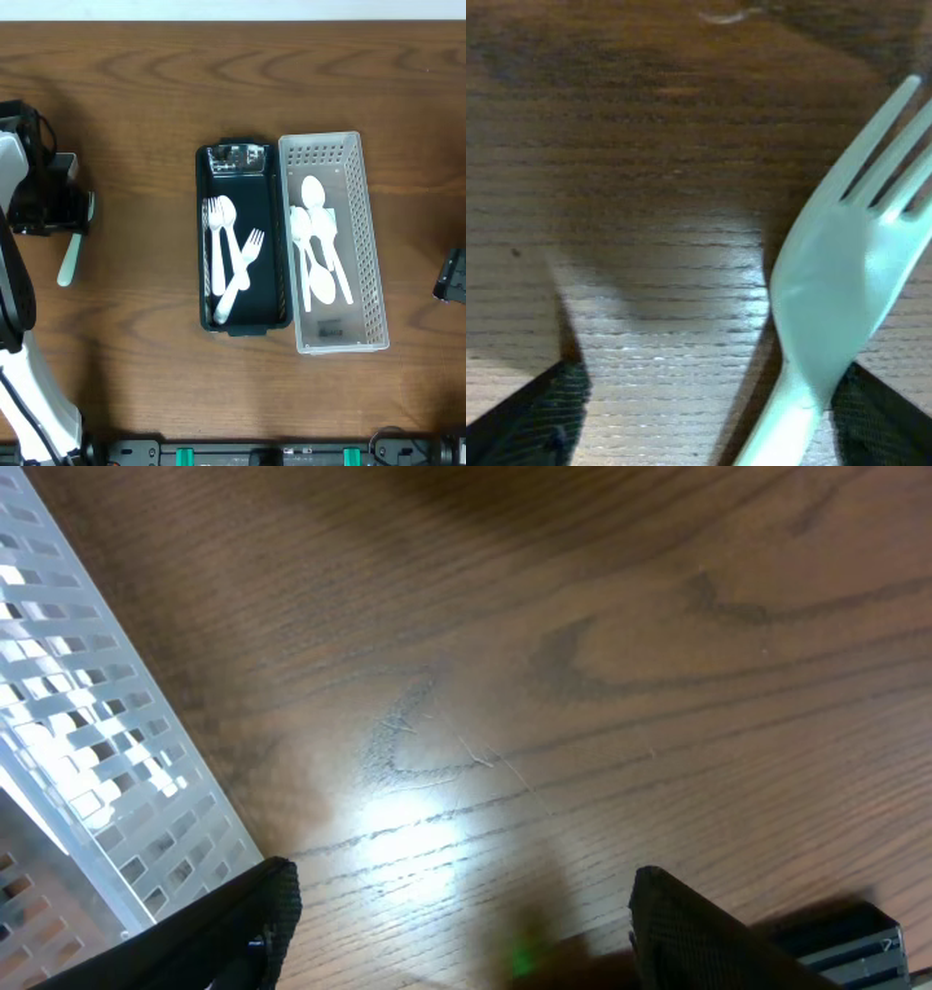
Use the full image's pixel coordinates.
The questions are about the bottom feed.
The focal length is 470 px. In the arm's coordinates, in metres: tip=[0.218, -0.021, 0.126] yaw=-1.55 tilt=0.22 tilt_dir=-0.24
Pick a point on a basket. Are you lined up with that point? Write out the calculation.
Basket: pixel (102, 743)
Where the gripper would land: (447, 734)
Gap right in the picture ≈ -0.129 m
Gap up in the picture ≈ 0.011 m
Picture right, in the arm's axes = (cos(yaw), sin(yaw)) = (cos(-1.55), sin(-1.55)) = (0.021, -1.000)
Picture up, in the arm's axes = (-sin(yaw), cos(yaw)) = (1.000, 0.021)
Move = gap right · picture right + gap up · picture up = -0.129 · (0.021, -1.000) + 0.011 · (1.000, 0.021) = (0.008, 0.129) m
Target = tip + move = (0.218, -0.021) + (0.008, 0.129) = (0.226, 0.108) m
Distance to move = √(0.008² + 0.129²) = 0.129 m
Lined up (within 0.02 m)? 0.129 ≥ 0.02, so no
